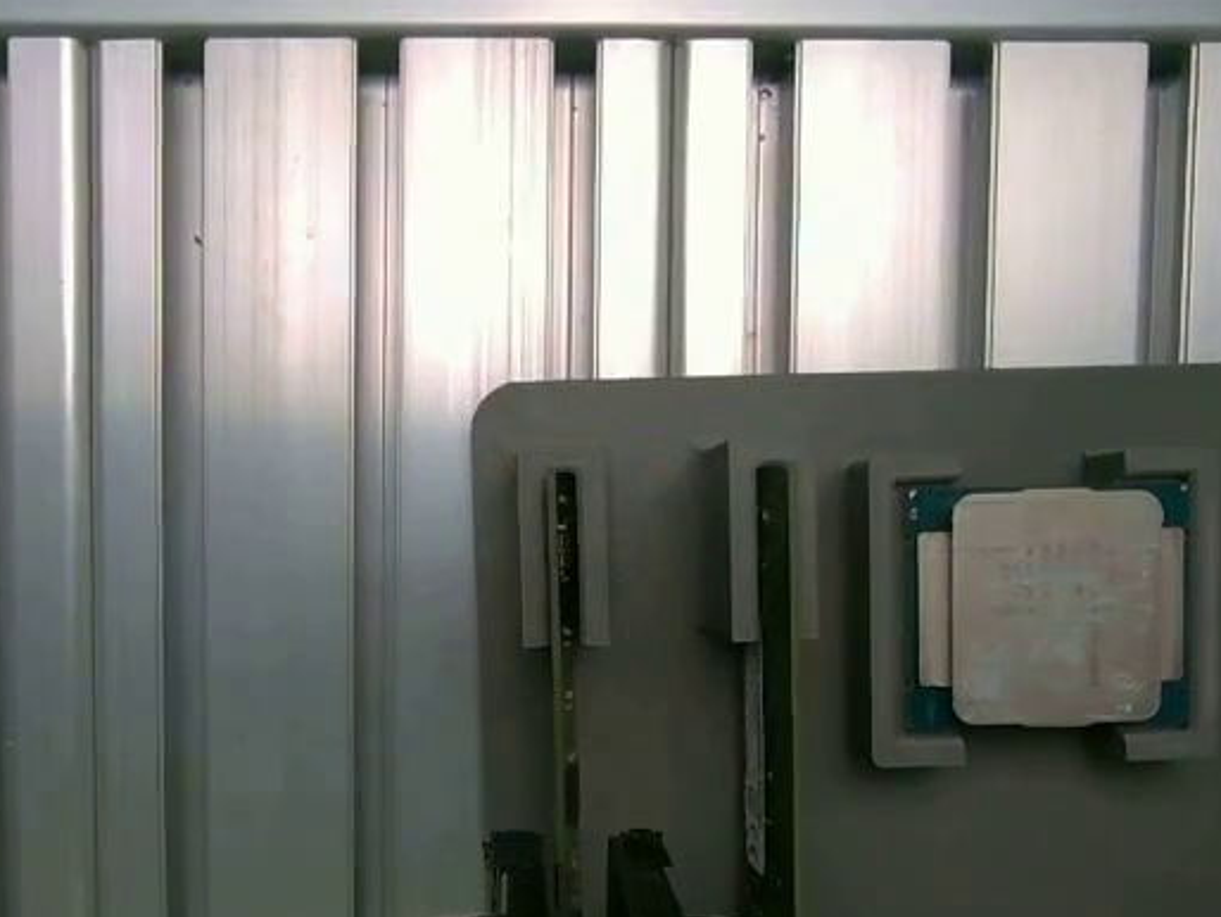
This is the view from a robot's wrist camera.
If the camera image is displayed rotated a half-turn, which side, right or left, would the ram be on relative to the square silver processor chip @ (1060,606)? right
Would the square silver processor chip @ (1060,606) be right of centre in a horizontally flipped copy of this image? no
